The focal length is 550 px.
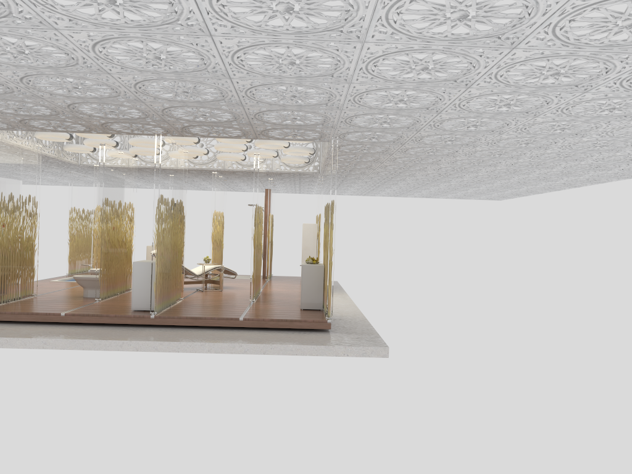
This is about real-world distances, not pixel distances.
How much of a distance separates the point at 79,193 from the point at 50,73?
918cm

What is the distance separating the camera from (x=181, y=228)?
30.3 ft

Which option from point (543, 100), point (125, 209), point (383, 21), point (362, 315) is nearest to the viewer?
point (383, 21)

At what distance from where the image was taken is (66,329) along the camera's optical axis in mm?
7334

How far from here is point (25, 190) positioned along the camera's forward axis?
352 inches

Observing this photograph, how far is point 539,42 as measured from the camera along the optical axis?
171 inches

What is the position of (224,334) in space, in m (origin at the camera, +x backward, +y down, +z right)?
(-7.34, 1.31, -1.23)

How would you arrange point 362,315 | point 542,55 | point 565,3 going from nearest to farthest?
point 565,3
point 542,55
point 362,315

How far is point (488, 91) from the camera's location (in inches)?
231

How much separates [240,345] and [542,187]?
1227cm

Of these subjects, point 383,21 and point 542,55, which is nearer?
point 383,21

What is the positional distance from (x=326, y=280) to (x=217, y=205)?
588 centimetres

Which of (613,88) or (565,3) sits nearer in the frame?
(565,3)

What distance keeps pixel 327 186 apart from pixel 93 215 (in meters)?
6.12

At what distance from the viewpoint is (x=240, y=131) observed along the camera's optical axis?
863 centimetres

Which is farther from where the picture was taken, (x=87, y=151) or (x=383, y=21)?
(x=87, y=151)

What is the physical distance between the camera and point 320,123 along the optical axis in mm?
7776

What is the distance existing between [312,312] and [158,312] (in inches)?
91.0

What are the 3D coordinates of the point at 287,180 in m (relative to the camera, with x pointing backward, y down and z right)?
(-16.24, -1.68, -0.85)

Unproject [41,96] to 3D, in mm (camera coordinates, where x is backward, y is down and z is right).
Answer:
(-6671, -1711, -3344)

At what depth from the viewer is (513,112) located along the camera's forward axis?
672cm

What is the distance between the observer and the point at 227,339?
7.05m

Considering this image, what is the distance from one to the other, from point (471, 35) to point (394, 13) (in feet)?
2.45
